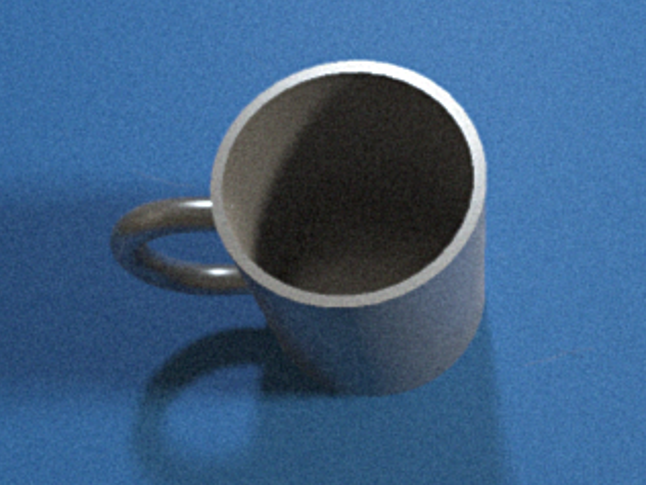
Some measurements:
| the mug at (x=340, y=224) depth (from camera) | 13.2 inches |
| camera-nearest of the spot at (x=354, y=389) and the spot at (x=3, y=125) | the spot at (x=354, y=389) |
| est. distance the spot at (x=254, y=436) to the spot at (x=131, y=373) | 1.8 inches |
